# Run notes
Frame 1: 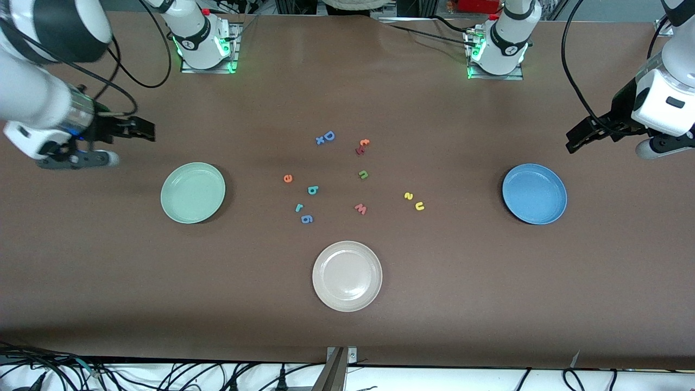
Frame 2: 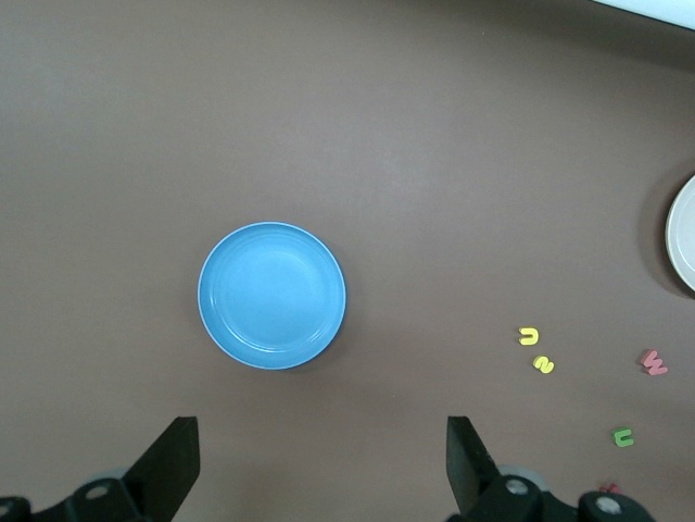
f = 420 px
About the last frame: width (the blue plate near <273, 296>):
199 millimetres.
